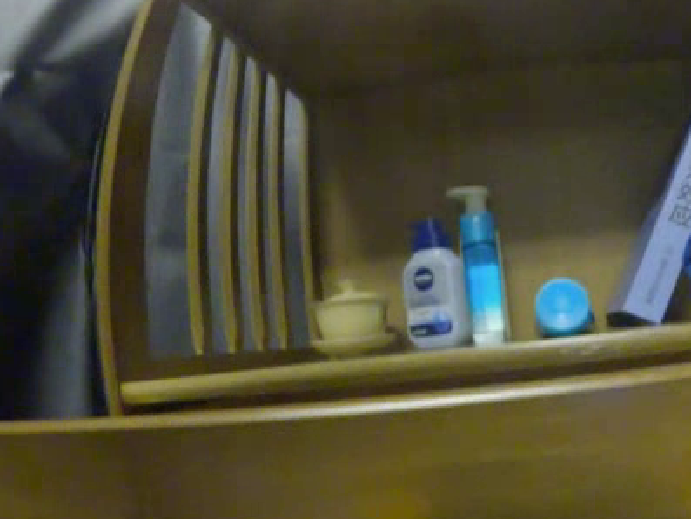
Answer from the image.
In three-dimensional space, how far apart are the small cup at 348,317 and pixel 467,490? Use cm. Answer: 42.4
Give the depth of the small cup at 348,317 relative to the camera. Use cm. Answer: 56.1
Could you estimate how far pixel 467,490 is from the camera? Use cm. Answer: 13.8
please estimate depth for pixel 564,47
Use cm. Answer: 60.2
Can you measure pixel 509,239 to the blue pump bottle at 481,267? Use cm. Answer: 7.3
